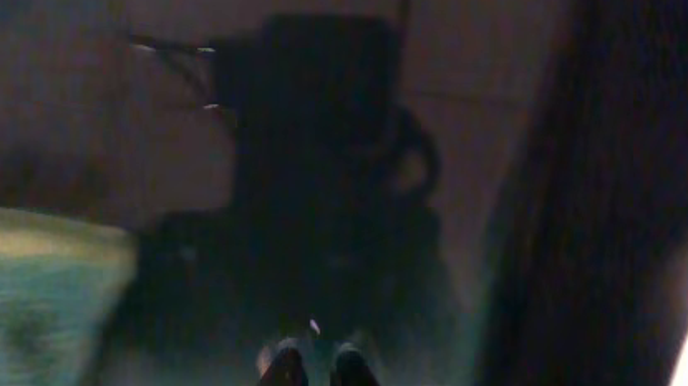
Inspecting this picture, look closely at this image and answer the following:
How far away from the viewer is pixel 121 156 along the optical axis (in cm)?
8.8

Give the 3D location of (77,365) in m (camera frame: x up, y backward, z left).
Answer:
(-0.030, -0.092, 0.047)

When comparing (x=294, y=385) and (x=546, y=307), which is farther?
(x=546, y=307)

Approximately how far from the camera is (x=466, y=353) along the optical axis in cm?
10.4

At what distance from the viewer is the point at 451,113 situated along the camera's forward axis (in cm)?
9.5

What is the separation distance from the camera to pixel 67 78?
84 millimetres

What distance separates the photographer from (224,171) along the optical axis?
91mm

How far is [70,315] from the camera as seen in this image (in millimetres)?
89

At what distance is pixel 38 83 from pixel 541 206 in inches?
3.52

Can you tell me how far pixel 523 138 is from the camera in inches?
3.84

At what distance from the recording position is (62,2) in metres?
0.082

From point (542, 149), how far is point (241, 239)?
2.21 inches

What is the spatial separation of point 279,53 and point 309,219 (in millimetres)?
29

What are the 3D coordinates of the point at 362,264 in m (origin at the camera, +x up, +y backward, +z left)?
(-0.013, -0.098, -0.003)

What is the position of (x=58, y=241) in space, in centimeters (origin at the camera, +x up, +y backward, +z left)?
(-0.8, -8.7, 4.8)

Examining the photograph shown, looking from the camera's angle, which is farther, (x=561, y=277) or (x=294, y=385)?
(x=561, y=277)

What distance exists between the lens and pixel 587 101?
0.321ft

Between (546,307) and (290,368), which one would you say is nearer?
(290,368)

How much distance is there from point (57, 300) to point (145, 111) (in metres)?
0.035
